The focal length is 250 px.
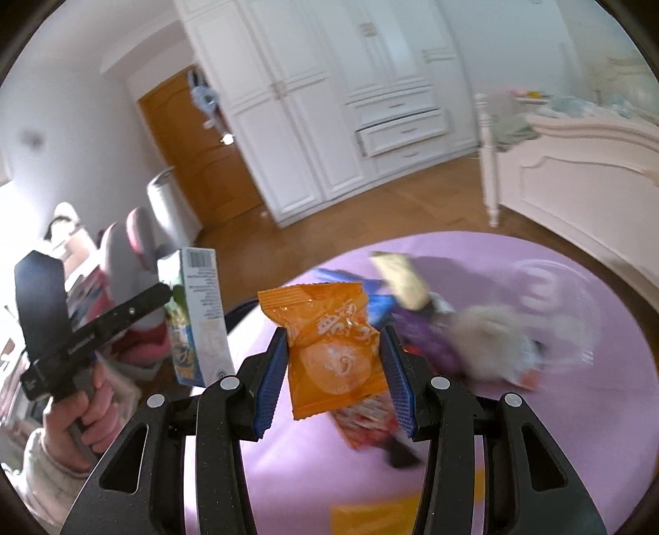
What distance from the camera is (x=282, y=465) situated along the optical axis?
19.1 centimetres

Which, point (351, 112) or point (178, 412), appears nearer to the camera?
point (178, 412)

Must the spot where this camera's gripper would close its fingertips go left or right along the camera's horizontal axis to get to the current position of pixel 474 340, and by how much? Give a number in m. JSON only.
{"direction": "right", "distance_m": 0.120}

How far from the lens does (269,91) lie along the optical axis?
1.480m

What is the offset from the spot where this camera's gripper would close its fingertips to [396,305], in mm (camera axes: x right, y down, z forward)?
(73, -1, 153)

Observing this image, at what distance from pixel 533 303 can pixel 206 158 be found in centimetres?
326.7

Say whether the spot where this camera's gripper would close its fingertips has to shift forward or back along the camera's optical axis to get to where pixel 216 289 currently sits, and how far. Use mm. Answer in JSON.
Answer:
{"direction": "forward", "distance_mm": 77}

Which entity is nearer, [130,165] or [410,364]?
[410,364]

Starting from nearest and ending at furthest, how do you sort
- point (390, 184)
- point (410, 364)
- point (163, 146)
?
1. point (410, 364)
2. point (390, 184)
3. point (163, 146)

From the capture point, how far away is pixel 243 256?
6.400 ft

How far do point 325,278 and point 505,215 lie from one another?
1.340 meters

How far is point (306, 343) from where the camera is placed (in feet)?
0.368

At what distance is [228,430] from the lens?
5.6 centimetres

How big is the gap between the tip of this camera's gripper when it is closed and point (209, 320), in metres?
0.125

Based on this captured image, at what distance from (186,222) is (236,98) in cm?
178.0

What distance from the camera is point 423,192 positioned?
67.93 inches

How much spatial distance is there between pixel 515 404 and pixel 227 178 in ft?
10.767

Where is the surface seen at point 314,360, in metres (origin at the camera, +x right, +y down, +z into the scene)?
(-0.008, 0.039, 0.111)

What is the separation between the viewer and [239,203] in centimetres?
299.7

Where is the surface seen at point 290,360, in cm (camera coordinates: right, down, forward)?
(-1.9, 3.9, 11.0)

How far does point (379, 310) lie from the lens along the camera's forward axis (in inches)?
10.90

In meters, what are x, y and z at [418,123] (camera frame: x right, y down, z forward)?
(0.747, -1.306, 1.830)

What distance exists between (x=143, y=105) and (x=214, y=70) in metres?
1.620

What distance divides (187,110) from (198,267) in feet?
10.358

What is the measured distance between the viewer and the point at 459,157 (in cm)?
206.8

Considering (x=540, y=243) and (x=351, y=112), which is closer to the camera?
(x=540, y=243)

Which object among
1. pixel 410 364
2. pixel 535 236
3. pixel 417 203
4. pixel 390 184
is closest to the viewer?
pixel 410 364
